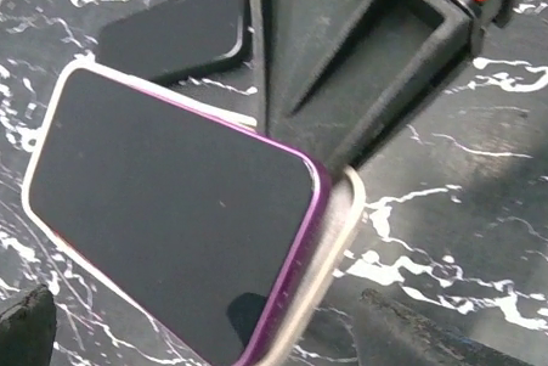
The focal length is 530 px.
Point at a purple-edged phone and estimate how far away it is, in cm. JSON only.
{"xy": [173, 198], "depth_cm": 18.0}
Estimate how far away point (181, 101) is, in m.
0.190
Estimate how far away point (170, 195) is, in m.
0.181
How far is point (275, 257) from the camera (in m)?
0.151
